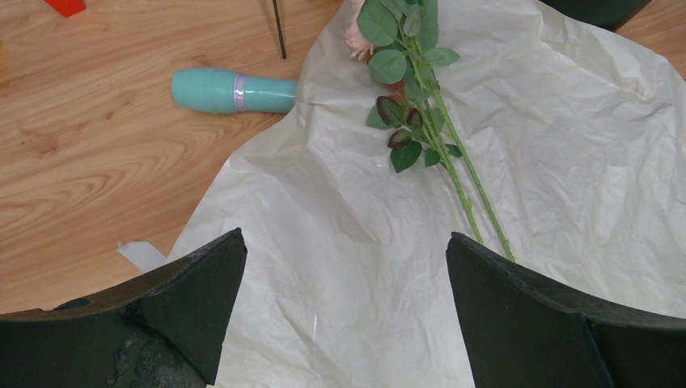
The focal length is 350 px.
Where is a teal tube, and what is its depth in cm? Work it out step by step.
Pixel: (210, 89)
Edges: (172, 84), (294, 101)
Span in pixels = sqrt((294 - 172)**2 + (101 - 84)**2) = 123 px
True span ~ 11.7 cm
Depth = focal length * true span / span in pixels = 350 * 11.7 / 123 = 33.3 cm
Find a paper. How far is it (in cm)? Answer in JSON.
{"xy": [565, 97], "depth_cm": 38.2}
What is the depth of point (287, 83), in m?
0.343
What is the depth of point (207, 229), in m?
0.305
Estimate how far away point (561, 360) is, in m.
0.071
